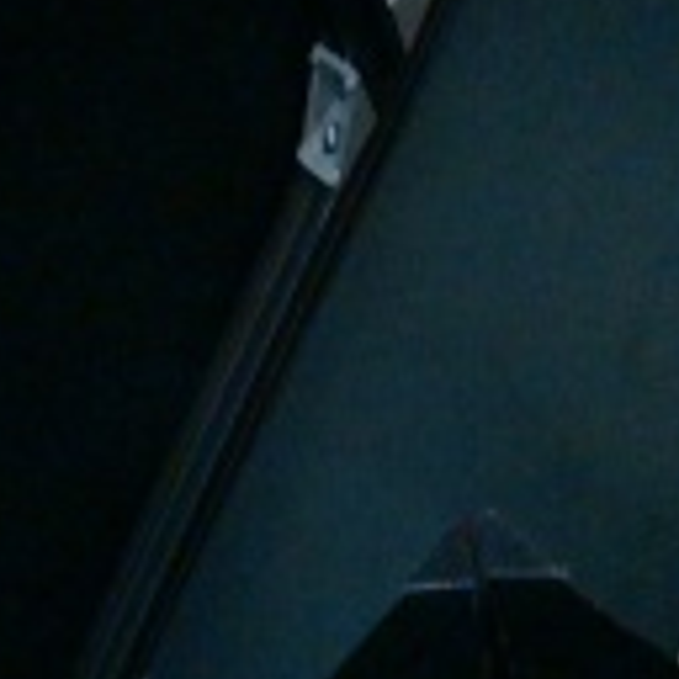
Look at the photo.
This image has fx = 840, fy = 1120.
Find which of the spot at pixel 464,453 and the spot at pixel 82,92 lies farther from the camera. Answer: The spot at pixel 464,453
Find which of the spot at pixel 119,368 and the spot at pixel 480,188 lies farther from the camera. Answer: The spot at pixel 480,188
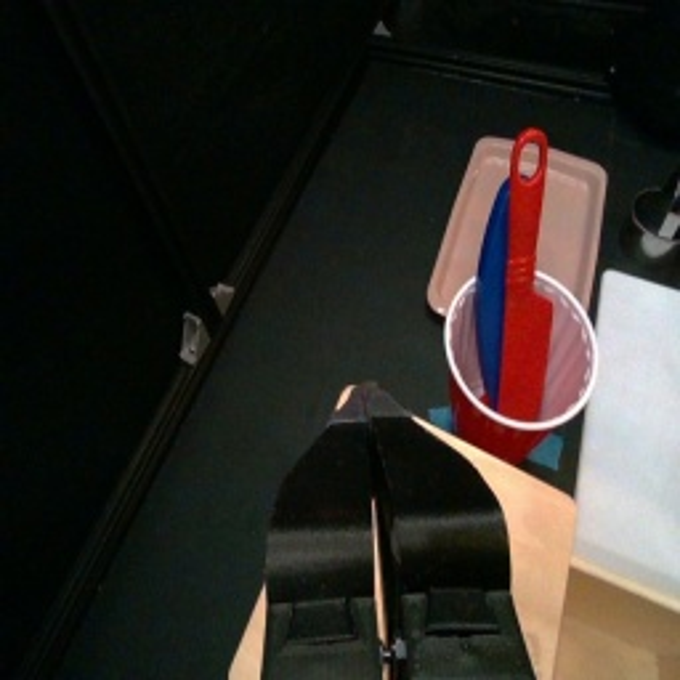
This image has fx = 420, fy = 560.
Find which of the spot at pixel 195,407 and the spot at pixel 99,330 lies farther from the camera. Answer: The spot at pixel 195,407
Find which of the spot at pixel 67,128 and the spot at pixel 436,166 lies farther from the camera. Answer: The spot at pixel 436,166
